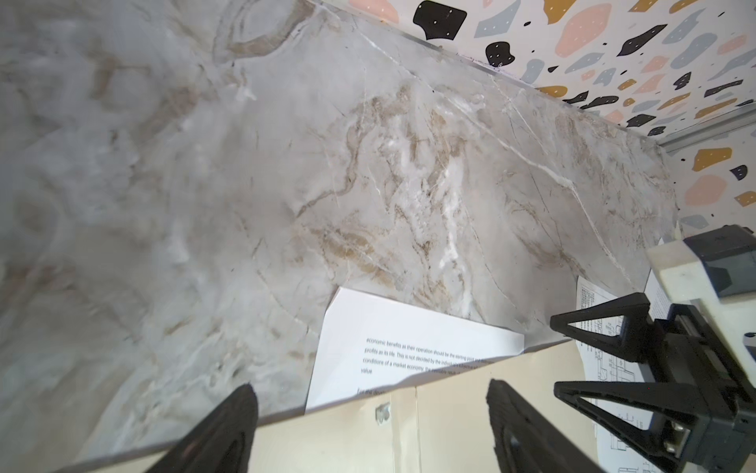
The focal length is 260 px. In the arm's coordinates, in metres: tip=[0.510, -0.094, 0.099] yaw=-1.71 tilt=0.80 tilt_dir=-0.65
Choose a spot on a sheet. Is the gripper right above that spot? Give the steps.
Sheet: pixel (390, 343)
Where the gripper would land: (307, 360)
Error right in the image ~ 0.062 m
Error up in the image ~ 0.006 m
Image right, in the arm's axes = (cos(yaw), sin(yaw)) = (cos(-1.71), sin(-1.71)) = (-0.139, -0.990)
Image up, in the arm's axes = (-sin(yaw), cos(yaw)) = (0.990, -0.139)
Move = error right * image right + error up * image up = 0.062 * (-0.139, -0.990) + 0.006 * (0.990, -0.139) = (-0.003, -0.062) m
New position = tip + move = (0.510, -0.094) + (-0.003, -0.062) = (0.507, -0.156) m
Length of the move = sqrt((-0.003)**2 + (-0.062)**2) = 0.062 m
Lined up (within 0.02 m)? 0.062 >= 0.02, so no
